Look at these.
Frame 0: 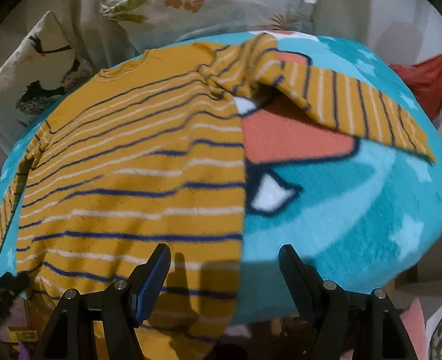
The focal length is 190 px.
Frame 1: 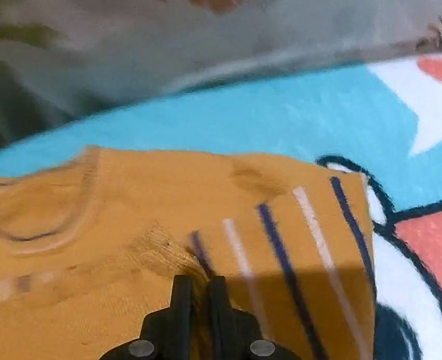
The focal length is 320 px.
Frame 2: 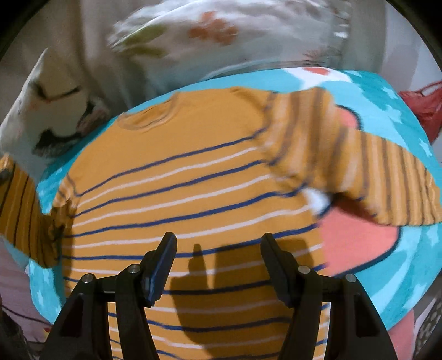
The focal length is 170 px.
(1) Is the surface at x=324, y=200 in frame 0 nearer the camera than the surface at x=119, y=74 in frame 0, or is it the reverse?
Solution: surface at x=324, y=200 in frame 0
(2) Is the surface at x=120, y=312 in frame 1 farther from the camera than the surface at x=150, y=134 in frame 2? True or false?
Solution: false
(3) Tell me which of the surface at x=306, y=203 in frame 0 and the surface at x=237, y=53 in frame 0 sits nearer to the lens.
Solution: surface at x=306, y=203 in frame 0
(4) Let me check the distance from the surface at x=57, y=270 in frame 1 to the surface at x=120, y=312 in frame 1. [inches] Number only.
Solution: 2.5
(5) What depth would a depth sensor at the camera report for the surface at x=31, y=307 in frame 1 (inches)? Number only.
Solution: 5.7
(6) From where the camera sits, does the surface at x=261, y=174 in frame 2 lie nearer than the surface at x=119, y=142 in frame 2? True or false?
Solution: true
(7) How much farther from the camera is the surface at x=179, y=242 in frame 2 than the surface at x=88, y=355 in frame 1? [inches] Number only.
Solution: 1.9
